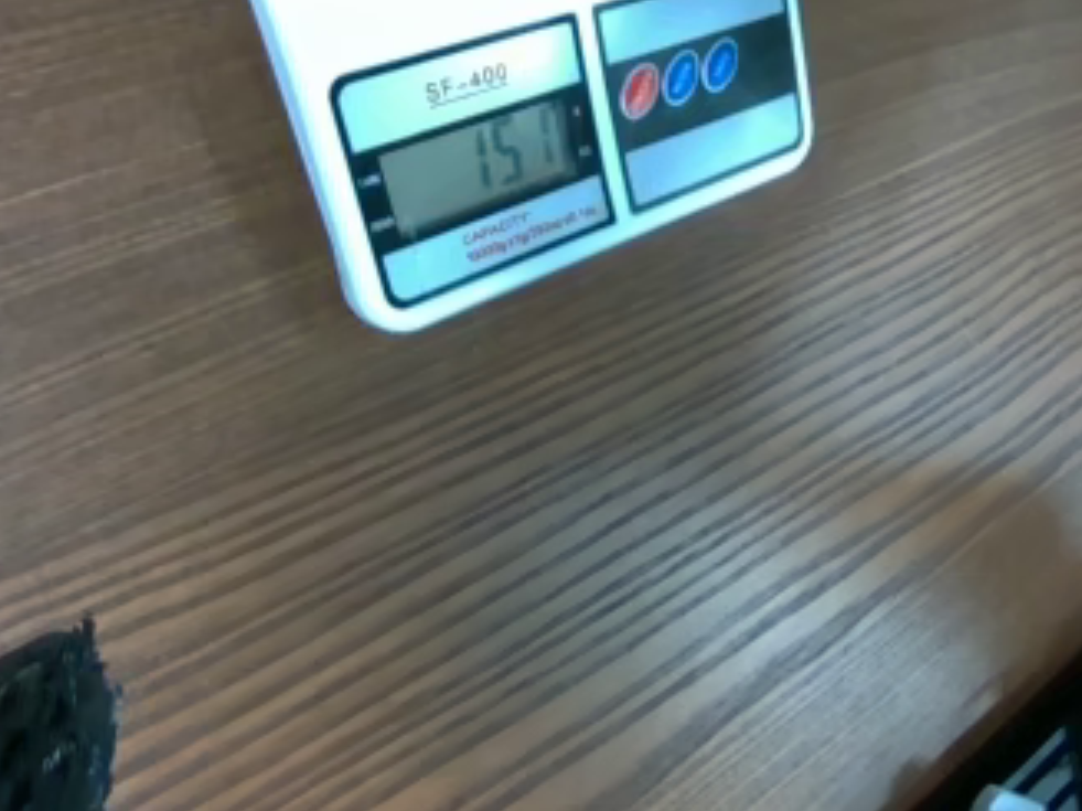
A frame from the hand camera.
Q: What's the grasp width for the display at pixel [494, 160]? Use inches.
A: 0.8 inches
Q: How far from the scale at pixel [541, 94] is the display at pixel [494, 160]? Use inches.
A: 0.8 inches
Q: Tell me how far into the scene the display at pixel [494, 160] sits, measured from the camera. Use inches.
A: 10.3 inches
